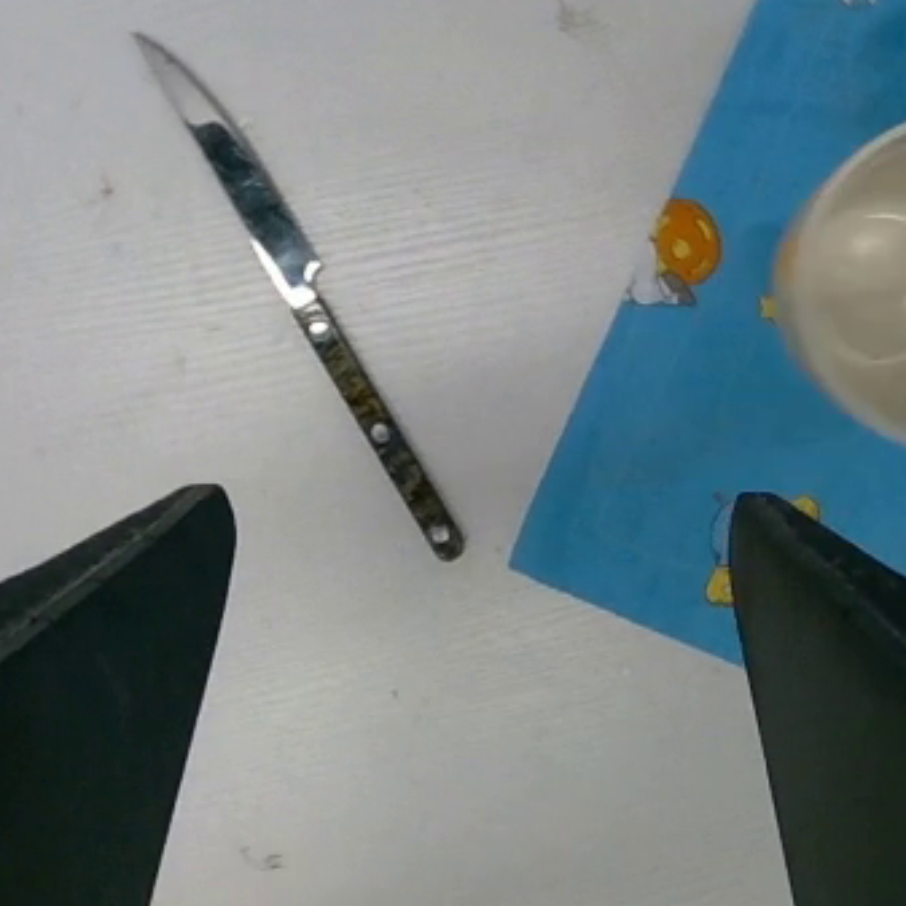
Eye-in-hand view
Prompt: Suppose the lens faces north horizontally: is the knife at pixel column 289, row 256 more to the west or east of the image centre?
Response: west

Prompt: To slide the knife at pixel column 289, row 256 toward the centre of the photo, which side of it should you push on, right or left?
Response: left

